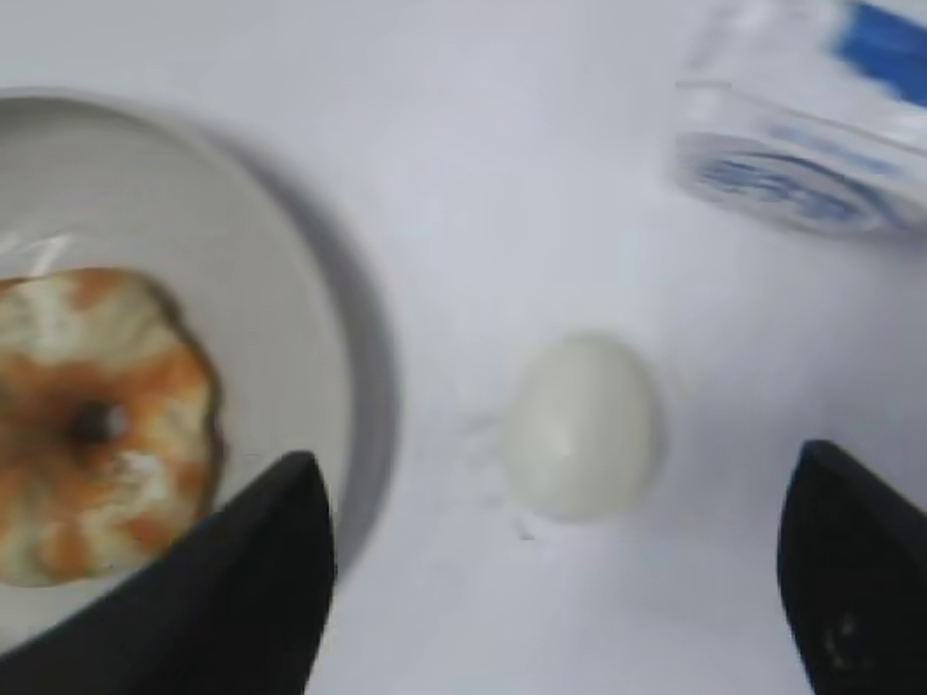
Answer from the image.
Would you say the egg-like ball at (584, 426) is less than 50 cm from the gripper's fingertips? yes
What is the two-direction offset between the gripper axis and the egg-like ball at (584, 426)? 1.2 cm to the right; 8.1 cm down
